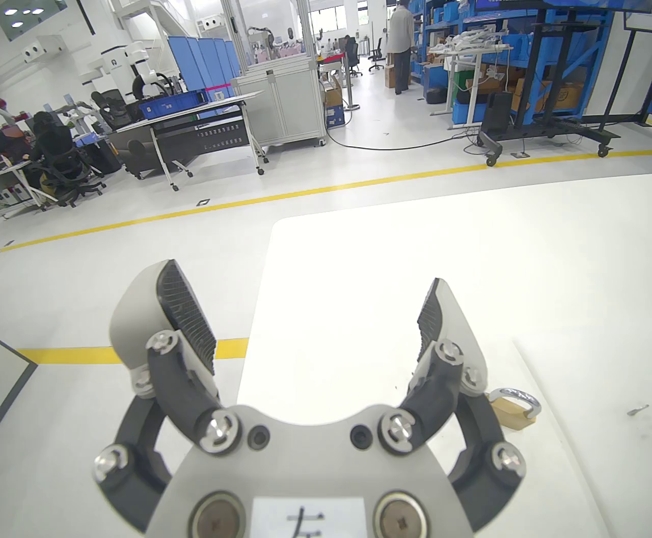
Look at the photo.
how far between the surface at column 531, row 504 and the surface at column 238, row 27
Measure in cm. 360.9 centimetres or so.
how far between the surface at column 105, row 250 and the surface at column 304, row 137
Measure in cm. 244.6 centimetres or so.
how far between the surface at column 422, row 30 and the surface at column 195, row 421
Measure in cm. 602.9 centimetres or so.
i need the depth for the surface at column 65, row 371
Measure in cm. That's 124.3 centimetres.
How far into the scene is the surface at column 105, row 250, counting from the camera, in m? The camera is 2.108 metres from the surface at column 105, row 250.
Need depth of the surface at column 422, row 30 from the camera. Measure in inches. It's 155.8 inches away.
